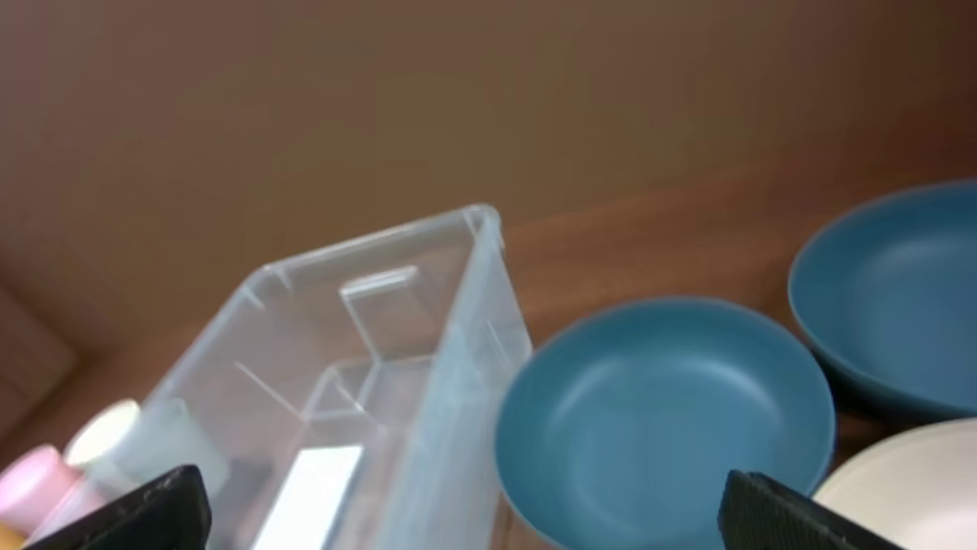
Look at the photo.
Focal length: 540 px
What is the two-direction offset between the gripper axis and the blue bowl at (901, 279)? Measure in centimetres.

right 30.2 cm, down 7.6 cm

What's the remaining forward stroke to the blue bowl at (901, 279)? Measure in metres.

roughly 0.284 m

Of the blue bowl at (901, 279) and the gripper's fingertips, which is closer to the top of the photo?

the blue bowl at (901, 279)

